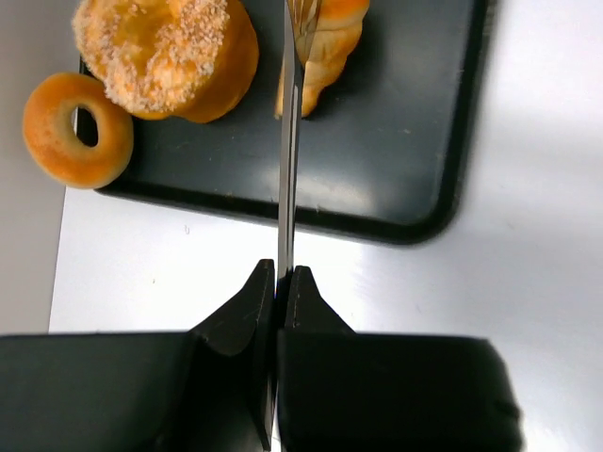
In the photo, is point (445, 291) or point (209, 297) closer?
point (445, 291)

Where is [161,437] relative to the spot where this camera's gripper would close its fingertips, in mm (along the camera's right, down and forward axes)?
(-7, 3, -114)

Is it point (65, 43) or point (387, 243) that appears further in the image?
point (65, 43)

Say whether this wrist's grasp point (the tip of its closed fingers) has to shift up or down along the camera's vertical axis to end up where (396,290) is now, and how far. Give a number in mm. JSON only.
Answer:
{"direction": "down", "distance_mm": 31}

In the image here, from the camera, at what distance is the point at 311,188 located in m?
0.304

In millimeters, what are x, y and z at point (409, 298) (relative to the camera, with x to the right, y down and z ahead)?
(84, 54, 289)

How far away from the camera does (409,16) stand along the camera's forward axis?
0.871ft

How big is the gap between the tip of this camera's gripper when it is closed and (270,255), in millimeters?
175

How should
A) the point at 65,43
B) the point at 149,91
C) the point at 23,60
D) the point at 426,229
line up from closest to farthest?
the point at 149,91 → the point at 426,229 → the point at 23,60 → the point at 65,43

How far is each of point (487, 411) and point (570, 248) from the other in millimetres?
278

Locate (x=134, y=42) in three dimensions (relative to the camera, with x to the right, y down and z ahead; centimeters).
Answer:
(-11.4, -12.7, 24.9)

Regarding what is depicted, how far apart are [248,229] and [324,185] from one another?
79mm

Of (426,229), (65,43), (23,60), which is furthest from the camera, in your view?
(65,43)

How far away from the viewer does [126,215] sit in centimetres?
36.7

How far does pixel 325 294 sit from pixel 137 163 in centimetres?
21.8

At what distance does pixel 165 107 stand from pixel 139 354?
0.816 feet

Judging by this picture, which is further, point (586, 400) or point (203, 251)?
point (203, 251)

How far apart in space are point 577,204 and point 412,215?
107mm

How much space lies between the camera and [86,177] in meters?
0.315

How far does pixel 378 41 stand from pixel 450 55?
0.174 ft

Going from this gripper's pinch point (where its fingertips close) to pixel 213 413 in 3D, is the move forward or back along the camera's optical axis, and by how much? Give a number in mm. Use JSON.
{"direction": "back", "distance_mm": 96}

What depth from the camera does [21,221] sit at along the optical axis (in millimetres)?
358

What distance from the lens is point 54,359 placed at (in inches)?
1.29

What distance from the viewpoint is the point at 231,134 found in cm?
32.1

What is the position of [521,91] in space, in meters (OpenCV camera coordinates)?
(0.150, -0.094, 0.250)

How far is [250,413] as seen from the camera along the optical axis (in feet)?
0.217

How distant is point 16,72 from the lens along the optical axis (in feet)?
1.043
